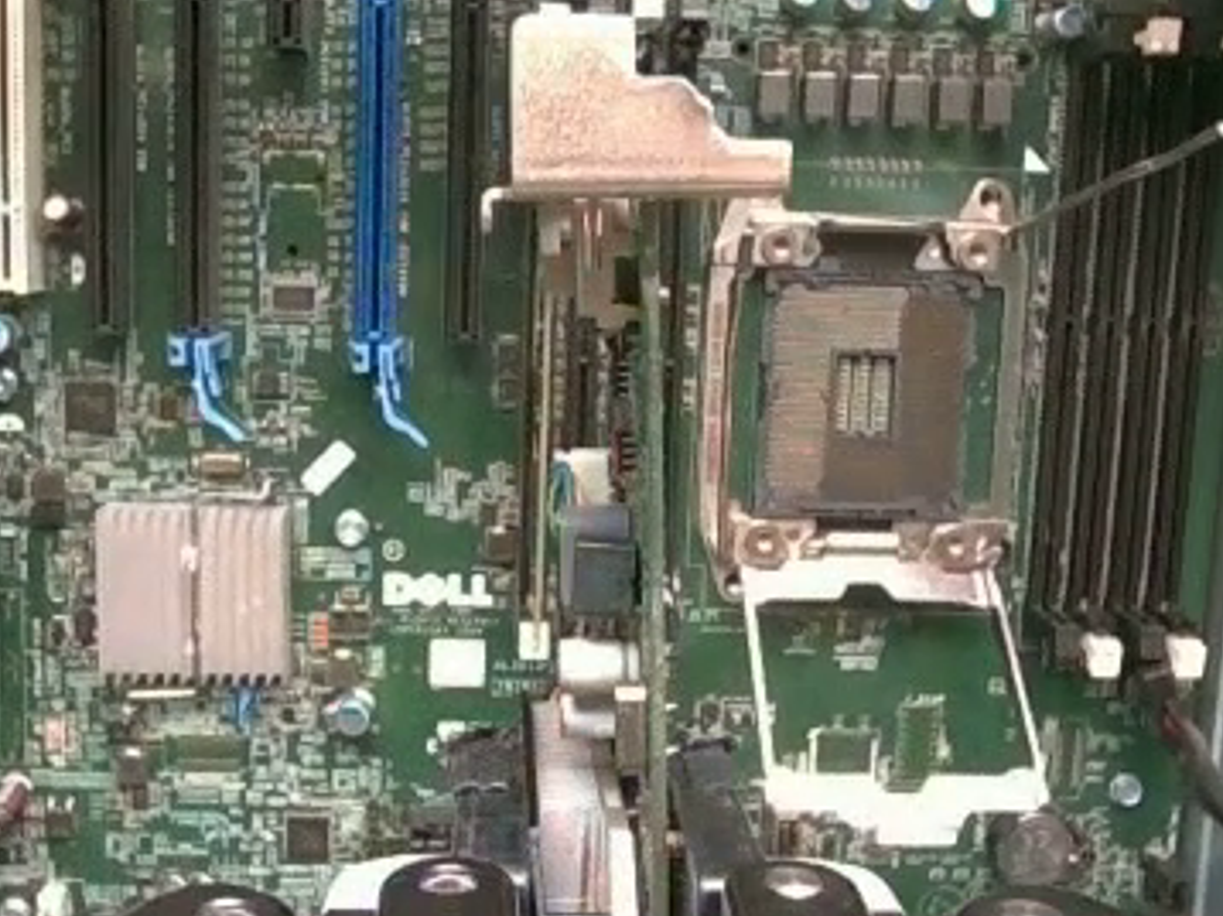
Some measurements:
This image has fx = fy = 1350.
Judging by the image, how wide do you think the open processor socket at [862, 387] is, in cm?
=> roughly 7.5 centimetres
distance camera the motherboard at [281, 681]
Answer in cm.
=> roughly 32.1 centimetres
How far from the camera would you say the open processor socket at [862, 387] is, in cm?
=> roughly 32.0 centimetres
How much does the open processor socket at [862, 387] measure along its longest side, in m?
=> roughly 0.139 metres
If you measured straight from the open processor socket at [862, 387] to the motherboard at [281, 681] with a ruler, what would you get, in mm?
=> roughly 155 millimetres
